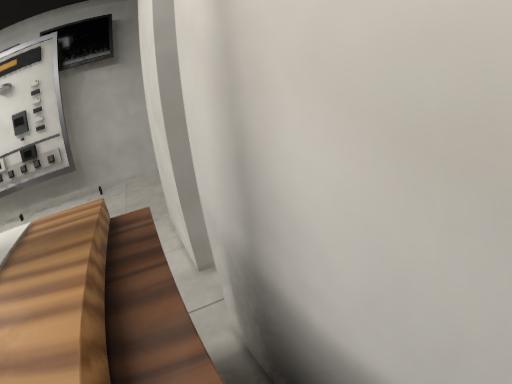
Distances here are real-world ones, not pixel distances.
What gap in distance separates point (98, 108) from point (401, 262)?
3956mm

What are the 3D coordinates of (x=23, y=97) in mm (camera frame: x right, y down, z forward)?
(-3199, -1300, 1875)

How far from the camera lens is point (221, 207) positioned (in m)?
0.53

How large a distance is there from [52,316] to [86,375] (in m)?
0.07

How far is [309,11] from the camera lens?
0.16m

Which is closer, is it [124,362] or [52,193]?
[124,362]

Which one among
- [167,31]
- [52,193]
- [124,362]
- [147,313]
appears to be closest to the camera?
[124,362]

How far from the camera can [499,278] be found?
83 millimetres

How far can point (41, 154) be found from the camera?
2.23 m

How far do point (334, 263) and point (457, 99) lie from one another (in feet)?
0.64

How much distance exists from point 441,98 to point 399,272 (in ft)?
0.45

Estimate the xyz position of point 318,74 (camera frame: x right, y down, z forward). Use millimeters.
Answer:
(55, -103, 183)

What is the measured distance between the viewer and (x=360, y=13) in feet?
0.41

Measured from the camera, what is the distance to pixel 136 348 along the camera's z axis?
16.0 centimetres

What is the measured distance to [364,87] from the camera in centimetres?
14.9

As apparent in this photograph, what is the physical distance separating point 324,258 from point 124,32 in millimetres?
4160

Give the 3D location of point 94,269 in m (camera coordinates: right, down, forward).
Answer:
(-0.188, 0.090, 0.216)

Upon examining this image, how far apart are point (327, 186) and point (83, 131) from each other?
3.90m

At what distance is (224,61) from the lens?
1.064 feet

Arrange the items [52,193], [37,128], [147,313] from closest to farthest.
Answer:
[147,313] → [37,128] → [52,193]

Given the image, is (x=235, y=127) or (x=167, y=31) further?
(x=167, y=31)

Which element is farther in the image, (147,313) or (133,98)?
(133,98)

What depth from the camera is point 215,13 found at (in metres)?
0.30
